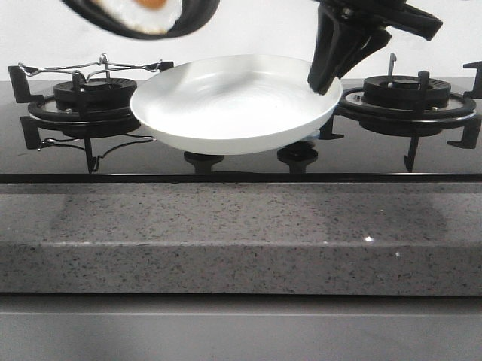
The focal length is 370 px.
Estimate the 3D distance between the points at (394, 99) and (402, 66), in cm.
35.2
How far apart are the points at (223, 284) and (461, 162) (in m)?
0.797
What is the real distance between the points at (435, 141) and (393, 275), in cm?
69.5
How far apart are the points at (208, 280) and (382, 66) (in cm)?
68.7
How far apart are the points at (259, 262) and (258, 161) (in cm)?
62.8
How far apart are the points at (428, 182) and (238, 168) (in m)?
0.581
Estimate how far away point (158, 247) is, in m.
0.232
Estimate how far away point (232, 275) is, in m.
0.240
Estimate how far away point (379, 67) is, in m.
0.771
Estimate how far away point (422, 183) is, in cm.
30.6
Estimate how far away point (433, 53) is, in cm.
75.9
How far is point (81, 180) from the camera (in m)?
0.314
